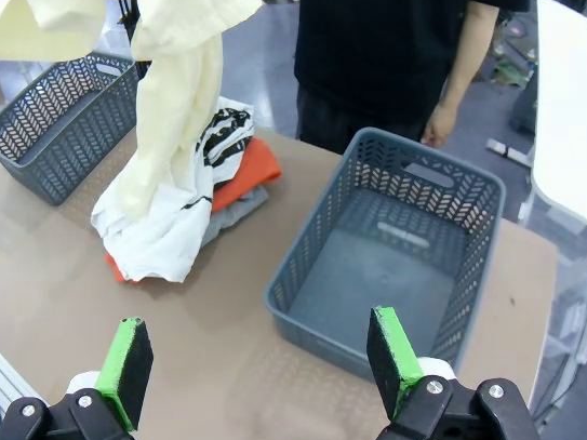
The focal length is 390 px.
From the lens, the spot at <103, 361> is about 19.2 in away.
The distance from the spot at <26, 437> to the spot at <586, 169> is 37.2 in.
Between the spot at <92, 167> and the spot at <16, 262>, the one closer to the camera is the spot at <16, 262>.
